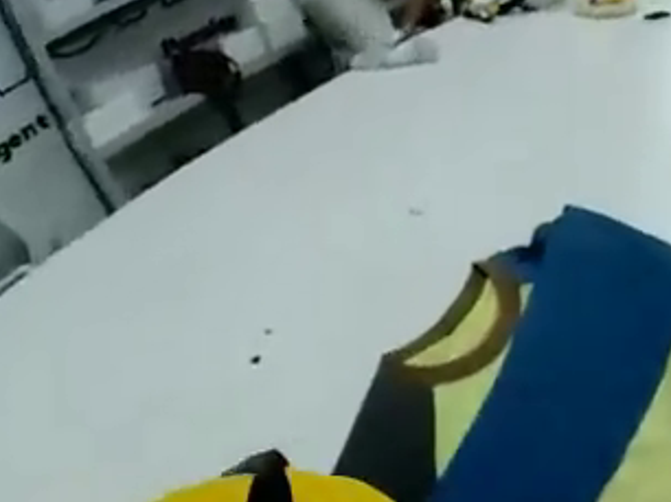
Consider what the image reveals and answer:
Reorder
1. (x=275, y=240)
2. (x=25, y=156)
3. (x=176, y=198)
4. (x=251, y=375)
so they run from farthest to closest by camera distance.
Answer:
(x=25, y=156), (x=176, y=198), (x=275, y=240), (x=251, y=375)

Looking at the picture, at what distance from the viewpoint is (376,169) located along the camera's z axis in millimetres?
619

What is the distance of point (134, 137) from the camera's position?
69.42 inches

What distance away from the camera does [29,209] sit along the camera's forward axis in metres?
2.026

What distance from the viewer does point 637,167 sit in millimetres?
442

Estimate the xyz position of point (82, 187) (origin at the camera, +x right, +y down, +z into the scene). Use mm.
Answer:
(-1334, -351, 2199)

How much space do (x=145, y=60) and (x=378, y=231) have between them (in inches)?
91.05

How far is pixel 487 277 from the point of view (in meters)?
0.382

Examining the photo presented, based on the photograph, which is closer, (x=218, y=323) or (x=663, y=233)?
(x=663, y=233)

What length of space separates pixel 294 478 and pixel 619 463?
0.761 feet

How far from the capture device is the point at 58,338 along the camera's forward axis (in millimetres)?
525

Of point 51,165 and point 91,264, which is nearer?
point 91,264

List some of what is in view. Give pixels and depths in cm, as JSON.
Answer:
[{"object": "dark grey sleeve", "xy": [384, 424], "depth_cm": 30.1}, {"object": "collar", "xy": [465, 332], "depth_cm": 34.4}]

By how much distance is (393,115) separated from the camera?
770mm

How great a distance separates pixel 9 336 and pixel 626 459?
76.5cm

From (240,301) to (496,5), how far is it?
46.41 inches

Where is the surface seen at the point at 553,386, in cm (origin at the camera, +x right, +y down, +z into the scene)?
(14.5, 8.5, 27.1)

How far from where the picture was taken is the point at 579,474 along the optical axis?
0.219m
